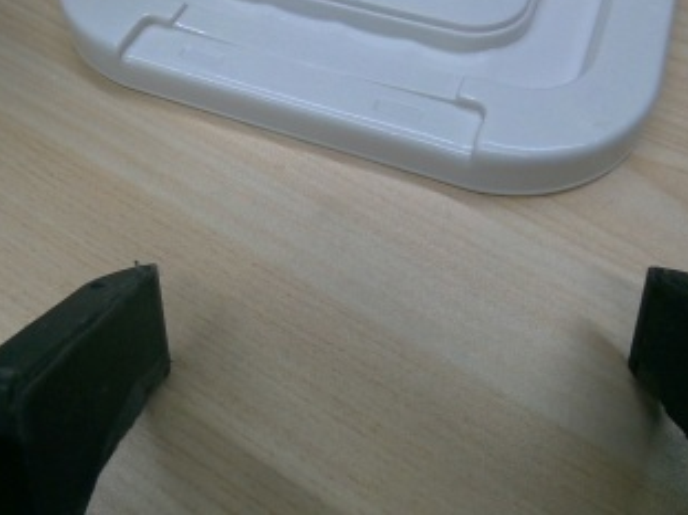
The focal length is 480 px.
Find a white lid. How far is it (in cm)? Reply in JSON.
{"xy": [386, 60], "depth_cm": 12.7}
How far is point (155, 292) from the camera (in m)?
0.078
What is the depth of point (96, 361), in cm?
6.3
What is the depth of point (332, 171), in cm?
11.8
